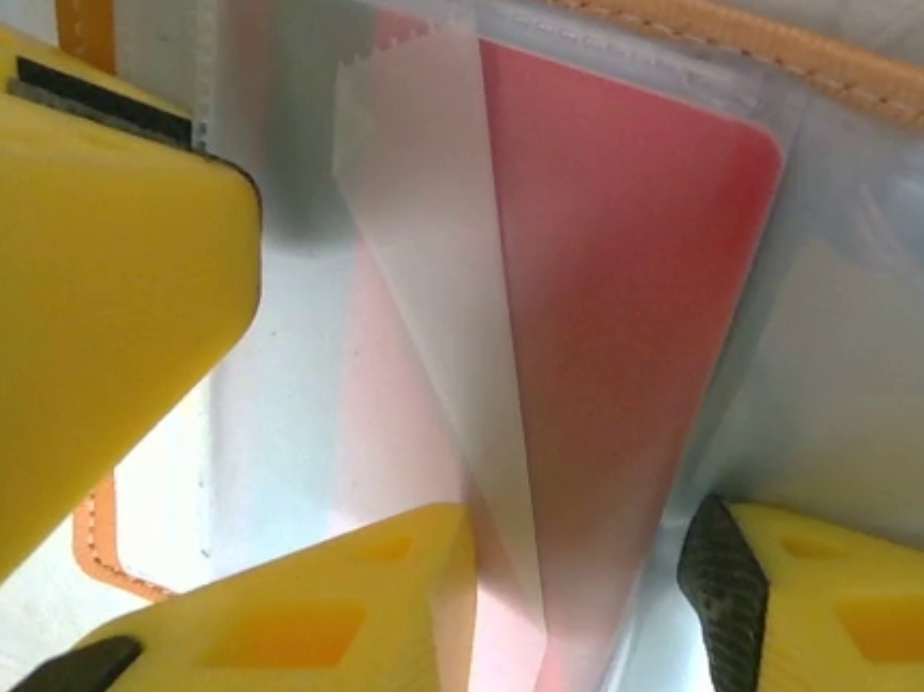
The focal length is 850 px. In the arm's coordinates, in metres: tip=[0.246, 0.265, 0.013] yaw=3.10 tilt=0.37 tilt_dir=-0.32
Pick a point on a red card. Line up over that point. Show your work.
Red card: at (619, 224)
Going straight down, the gripper lands at: (598, 544)
Gap right in the image ~ 0.003 m
Gap up in the image ~ 0.039 m
Image right, in the arm's axes = (cos(yaw), sin(yaw)) = (cos(3.10), sin(3.10)) = (-0.999, 0.042)
Image up, in the arm's axes = (-sin(yaw), cos(yaw)) = (-0.042, -0.999)
Move = gap right * image right + gap up * image up = 0.003 * (-0.999, 0.042) + 0.039 * (-0.042, -0.999) = (-0.005, -0.039) m
New position = tip + move = (0.246, 0.265) + (-0.005, -0.039) = (0.241, 0.226) m
Distance to move = sqrt((-0.005)**2 + (-0.039)**2) = 0.039 m
Lined up to begin with (within 0.02 m)? 0.039 >= 0.02, so no
